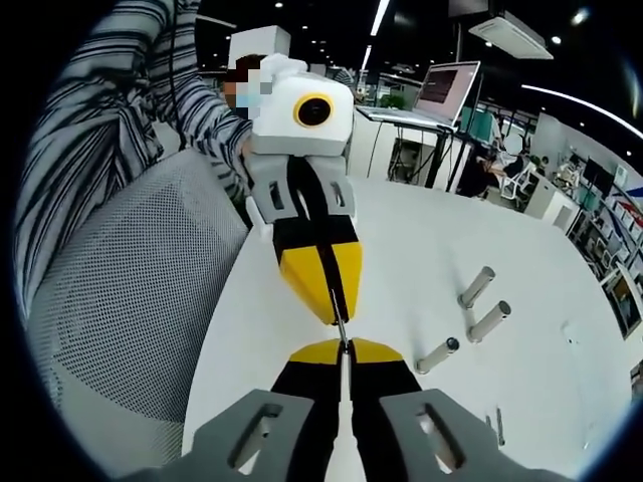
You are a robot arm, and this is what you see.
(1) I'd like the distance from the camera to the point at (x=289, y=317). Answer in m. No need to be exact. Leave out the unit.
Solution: 0.22
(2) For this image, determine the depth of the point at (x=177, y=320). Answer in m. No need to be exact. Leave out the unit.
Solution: 0.18
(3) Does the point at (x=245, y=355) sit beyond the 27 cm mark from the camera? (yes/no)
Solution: No.
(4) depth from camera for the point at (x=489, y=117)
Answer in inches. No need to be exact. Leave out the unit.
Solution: 44
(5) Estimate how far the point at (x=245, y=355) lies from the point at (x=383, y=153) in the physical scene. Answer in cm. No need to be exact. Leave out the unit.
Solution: 204
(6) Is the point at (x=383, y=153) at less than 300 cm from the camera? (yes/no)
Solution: Yes.
